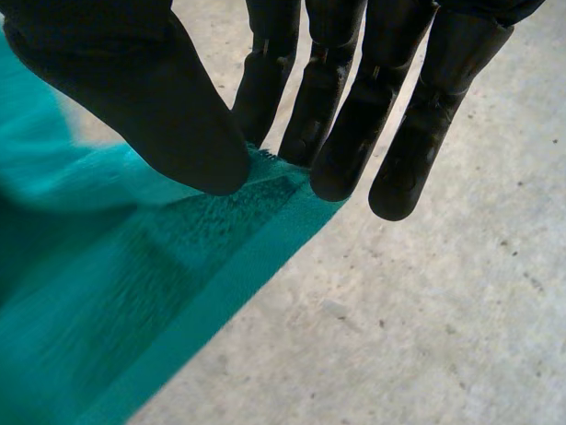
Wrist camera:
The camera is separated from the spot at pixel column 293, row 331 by 0.567 meters.
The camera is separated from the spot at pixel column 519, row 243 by 0.628 meters.
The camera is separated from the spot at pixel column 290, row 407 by 0.529 meters.
